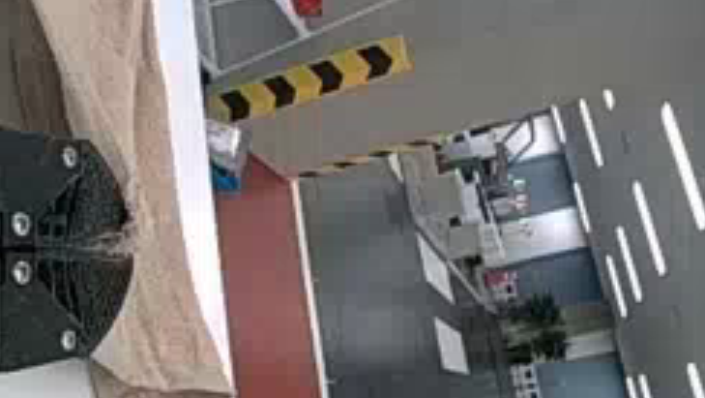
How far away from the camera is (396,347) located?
4631mm

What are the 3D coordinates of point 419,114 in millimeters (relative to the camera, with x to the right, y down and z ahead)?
(279, -352, 2706)

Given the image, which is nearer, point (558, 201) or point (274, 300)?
point (274, 300)

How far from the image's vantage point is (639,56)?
8.336 feet

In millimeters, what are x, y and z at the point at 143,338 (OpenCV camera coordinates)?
(-114, 76, 336)

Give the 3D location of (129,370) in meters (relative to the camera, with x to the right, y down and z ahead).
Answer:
(-0.117, 0.089, 0.320)

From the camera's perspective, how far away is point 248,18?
2.515m

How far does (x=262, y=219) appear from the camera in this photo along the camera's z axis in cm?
276.2

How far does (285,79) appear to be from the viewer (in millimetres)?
2378

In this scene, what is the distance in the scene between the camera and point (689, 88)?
18.156 ft

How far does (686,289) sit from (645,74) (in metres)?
5.421

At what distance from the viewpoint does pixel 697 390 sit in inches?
293.62

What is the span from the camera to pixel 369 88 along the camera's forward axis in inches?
96.55

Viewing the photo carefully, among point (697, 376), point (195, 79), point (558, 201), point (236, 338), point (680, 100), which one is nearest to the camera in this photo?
point (195, 79)

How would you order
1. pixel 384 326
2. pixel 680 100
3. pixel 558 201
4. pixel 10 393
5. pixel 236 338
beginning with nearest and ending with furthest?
pixel 10 393
pixel 236 338
pixel 384 326
pixel 680 100
pixel 558 201

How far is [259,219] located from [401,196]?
4031mm

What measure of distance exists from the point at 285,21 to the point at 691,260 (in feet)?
19.175

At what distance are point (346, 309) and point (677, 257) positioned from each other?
5126 millimetres

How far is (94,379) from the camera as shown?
0.311 m

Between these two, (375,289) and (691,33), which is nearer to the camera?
(691,33)

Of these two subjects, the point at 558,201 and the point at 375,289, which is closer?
the point at 375,289

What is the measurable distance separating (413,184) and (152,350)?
6949mm

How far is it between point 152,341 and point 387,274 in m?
4.657
